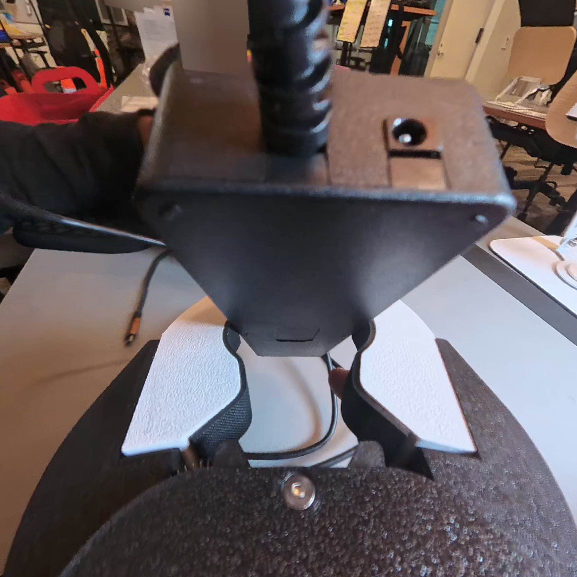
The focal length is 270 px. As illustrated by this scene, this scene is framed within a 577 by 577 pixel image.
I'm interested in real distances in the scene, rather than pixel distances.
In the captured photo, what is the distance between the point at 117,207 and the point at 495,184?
0.465m

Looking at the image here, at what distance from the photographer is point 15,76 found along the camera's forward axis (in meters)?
3.729

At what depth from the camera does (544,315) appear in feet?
0.988

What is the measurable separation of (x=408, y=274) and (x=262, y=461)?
0.181 m

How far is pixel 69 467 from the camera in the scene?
0.186 feet

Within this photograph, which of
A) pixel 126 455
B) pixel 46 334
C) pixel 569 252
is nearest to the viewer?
pixel 126 455

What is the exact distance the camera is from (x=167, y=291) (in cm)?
30.8

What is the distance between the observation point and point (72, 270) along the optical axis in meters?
0.330

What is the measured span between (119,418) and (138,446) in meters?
0.011

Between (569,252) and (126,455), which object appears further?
(569,252)

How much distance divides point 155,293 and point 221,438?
27.3cm

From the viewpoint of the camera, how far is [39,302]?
288 mm

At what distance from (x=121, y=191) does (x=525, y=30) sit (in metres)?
2.250

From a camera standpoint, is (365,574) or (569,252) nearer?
(365,574)

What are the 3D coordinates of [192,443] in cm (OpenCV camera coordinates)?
(-2.2, 3.6, 6.1)

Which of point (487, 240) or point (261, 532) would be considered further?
point (487, 240)

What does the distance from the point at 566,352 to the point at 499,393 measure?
0.354ft

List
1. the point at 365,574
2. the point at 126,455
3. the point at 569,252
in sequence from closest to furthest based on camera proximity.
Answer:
the point at 365,574
the point at 126,455
the point at 569,252

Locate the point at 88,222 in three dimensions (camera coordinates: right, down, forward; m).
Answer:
(-0.274, -0.090, 0.391)

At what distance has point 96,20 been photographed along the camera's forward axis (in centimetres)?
325.1

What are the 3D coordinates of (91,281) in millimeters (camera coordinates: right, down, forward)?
(-220, -7, 316)

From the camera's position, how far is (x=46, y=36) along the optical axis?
3.508m

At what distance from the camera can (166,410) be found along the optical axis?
0.222 ft
